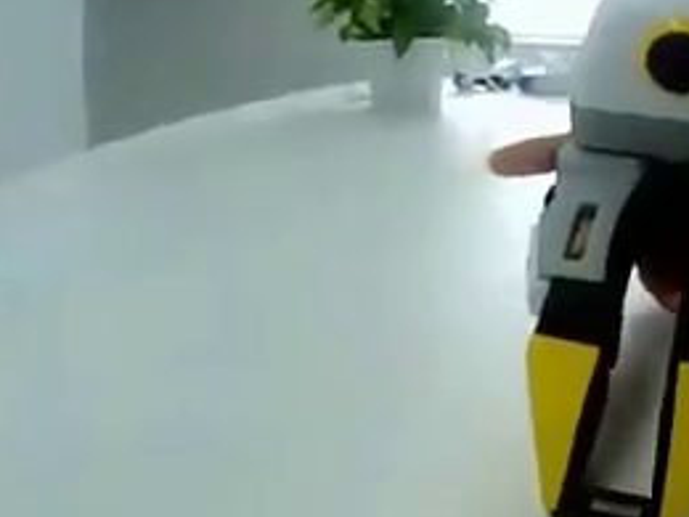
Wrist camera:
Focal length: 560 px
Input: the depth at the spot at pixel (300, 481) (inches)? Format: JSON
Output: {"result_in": 6.2}
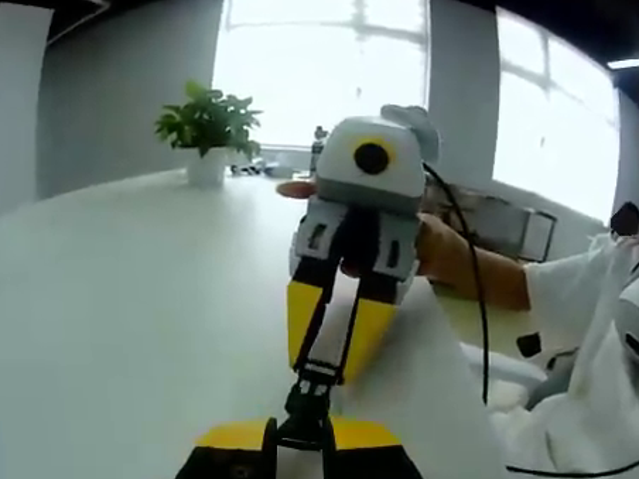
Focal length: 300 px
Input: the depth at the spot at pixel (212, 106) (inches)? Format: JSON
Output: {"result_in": 34.2}
